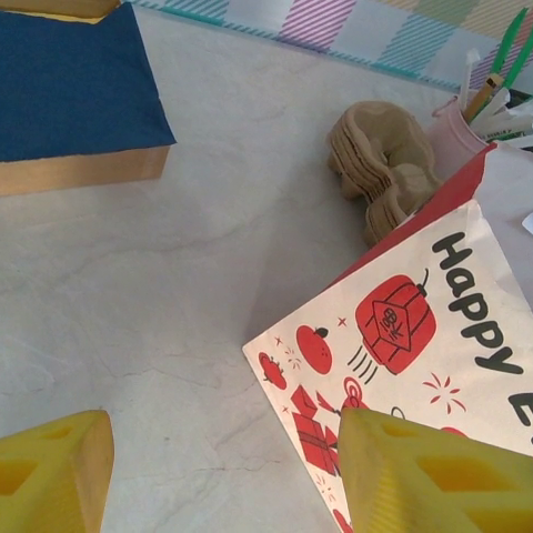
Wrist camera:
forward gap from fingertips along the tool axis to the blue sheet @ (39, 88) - 39.4 centimetres.
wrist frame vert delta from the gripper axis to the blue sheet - Up: 4.4 centimetres.
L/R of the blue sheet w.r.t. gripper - Left.
